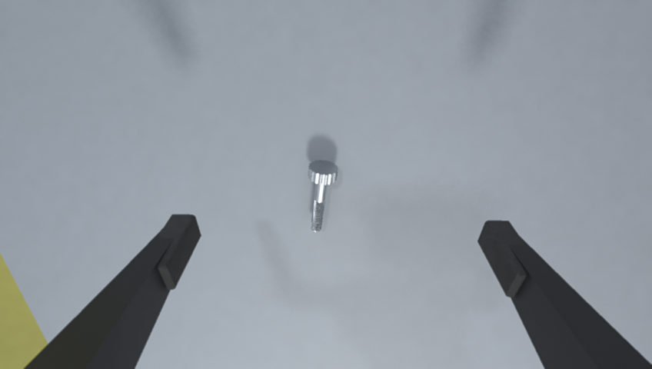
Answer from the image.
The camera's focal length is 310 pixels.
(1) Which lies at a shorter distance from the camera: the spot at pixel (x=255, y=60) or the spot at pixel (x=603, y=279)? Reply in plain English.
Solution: Checking the spot at pixel (x=255, y=60) against the spot at pixel (x=603, y=279), the one with less depth is the spot at pixel (x=255, y=60).
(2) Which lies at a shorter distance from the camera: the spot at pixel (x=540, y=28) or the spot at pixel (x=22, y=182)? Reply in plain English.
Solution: Checking the spot at pixel (x=540, y=28) against the spot at pixel (x=22, y=182), the one with less depth is the spot at pixel (x=540, y=28).
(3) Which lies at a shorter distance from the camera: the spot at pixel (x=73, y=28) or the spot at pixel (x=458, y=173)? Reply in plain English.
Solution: Checking the spot at pixel (x=73, y=28) against the spot at pixel (x=458, y=173), the one with less depth is the spot at pixel (x=73, y=28).
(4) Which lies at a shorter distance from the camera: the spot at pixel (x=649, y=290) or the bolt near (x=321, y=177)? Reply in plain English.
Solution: Checking the spot at pixel (x=649, y=290) against the bolt near (x=321, y=177), the one with less depth is the bolt near (x=321, y=177).
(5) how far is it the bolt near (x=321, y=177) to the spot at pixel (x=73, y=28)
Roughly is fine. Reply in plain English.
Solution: The distance from the bolt near (x=321, y=177) to the spot at pixel (x=73, y=28) is 0.12m.
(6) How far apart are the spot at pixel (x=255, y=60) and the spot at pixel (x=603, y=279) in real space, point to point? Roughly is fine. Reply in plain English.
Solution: The spot at pixel (x=255, y=60) and the spot at pixel (x=603, y=279) are 0.25m apart.
